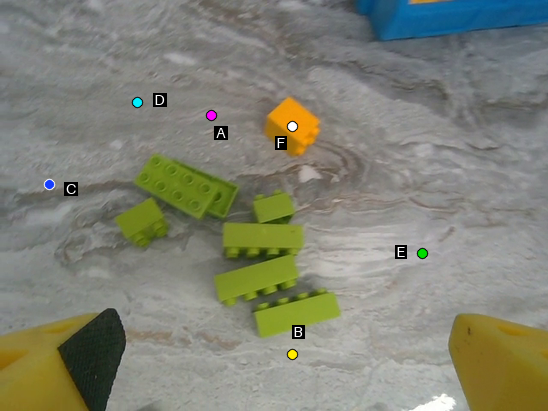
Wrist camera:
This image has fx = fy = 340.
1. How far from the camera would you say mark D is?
32.2 centimeters
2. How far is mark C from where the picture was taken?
28.3 centimeters
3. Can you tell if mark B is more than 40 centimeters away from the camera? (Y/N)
N
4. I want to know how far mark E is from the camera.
31.7 centimeters
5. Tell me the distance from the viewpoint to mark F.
30.4 centimeters
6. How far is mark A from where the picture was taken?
33.0 centimeters
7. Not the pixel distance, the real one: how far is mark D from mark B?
27.0 centimeters
